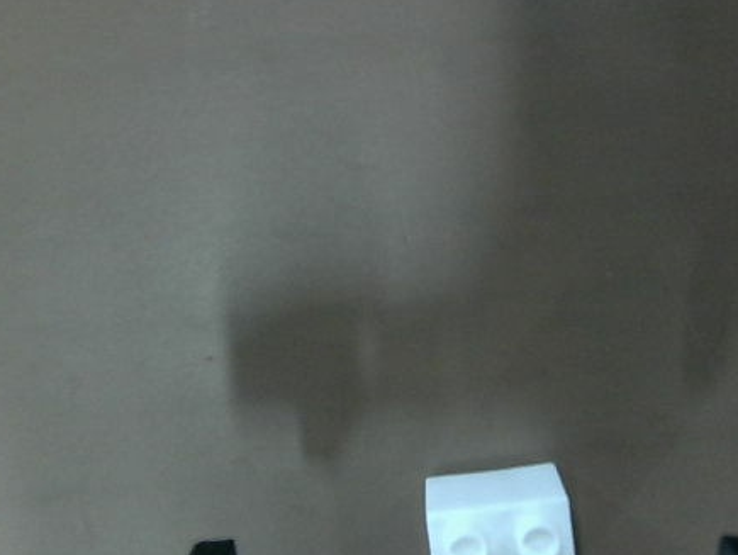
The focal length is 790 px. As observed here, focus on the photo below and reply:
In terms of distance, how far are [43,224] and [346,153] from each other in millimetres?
73

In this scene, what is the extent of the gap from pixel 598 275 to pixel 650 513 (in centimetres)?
6.1

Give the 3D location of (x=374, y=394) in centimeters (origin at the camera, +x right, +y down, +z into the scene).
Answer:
(0.1, 2.8, 18.9)

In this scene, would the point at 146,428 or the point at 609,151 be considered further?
the point at 146,428

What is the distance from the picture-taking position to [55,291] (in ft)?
0.625

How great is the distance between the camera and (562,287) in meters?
0.181

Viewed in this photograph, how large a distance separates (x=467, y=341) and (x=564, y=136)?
5.2 centimetres

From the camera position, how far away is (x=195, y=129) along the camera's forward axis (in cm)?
18.1

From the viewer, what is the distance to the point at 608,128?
0.174 metres

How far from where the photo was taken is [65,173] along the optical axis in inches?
7.30

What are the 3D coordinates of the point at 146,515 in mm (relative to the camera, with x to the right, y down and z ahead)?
(-55, 59, 199)

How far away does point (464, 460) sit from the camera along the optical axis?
191 mm

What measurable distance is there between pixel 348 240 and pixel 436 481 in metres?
0.061

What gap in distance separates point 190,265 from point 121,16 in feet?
0.189

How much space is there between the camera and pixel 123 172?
18.4cm

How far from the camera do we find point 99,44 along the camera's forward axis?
18.0cm

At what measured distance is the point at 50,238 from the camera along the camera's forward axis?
0.618ft

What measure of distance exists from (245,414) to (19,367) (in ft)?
0.180

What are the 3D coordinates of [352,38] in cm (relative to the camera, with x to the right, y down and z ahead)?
(-0.4, -5.3, 17.5)
